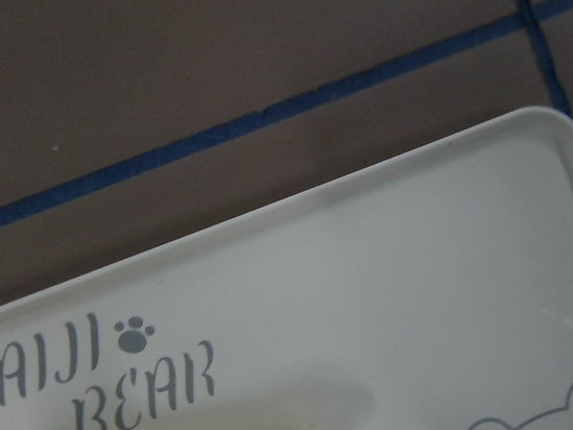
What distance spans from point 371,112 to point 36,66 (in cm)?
18.3

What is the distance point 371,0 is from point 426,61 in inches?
1.83

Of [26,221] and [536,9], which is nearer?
[26,221]

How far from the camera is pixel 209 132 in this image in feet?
0.880

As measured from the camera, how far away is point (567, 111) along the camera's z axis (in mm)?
281

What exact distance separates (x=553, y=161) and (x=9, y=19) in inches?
12.23

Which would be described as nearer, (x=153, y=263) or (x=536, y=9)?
(x=153, y=263)

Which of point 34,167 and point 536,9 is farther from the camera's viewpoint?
point 536,9

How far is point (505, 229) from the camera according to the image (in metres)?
0.273

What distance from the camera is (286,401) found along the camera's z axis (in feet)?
0.862

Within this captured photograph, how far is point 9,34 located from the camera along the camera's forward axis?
0.264 meters

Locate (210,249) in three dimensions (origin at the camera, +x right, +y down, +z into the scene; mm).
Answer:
(-41, 19, 263)

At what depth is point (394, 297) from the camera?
0.881 ft

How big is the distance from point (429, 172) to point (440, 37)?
7.9cm

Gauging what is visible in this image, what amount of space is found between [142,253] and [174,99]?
0.279ft

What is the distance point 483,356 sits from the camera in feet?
0.885

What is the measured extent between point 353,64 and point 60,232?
7.25 inches

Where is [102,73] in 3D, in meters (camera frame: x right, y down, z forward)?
(-0.099, -0.076, 0.266)

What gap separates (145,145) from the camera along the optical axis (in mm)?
266

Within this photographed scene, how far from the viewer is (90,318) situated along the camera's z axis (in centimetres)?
25.8

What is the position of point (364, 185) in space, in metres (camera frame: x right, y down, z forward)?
(0.043, -0.016, 0.268)
